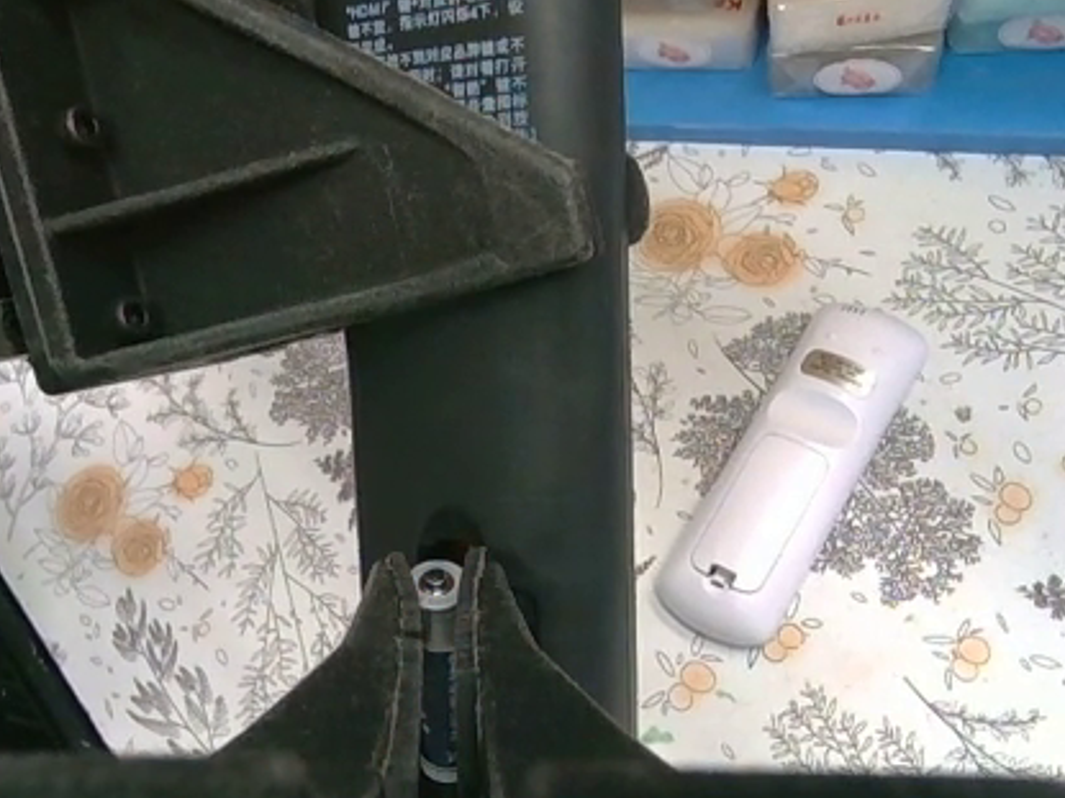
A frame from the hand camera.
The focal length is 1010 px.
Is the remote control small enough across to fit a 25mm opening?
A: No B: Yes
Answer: A
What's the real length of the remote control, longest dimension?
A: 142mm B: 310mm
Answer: A
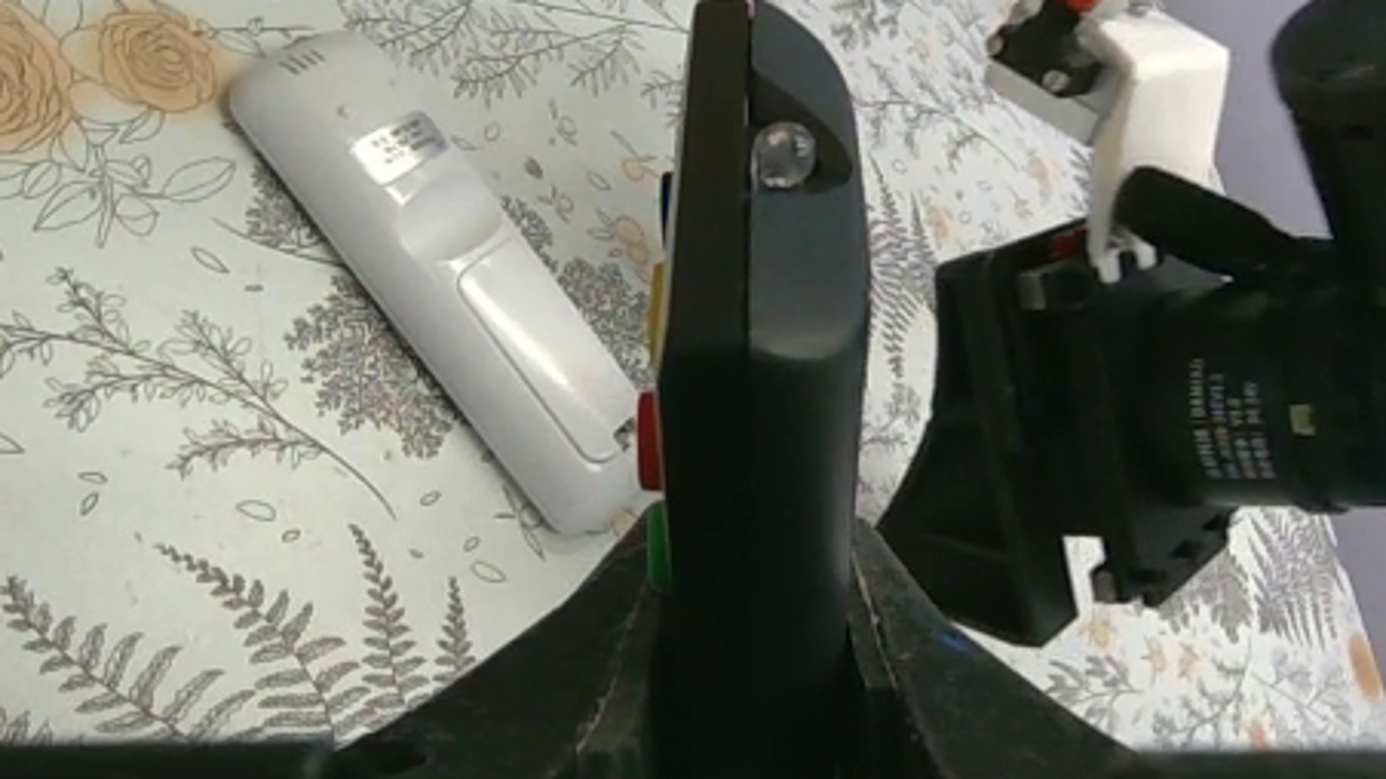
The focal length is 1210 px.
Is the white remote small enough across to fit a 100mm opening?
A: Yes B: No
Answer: A
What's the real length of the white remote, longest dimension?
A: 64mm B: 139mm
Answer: B
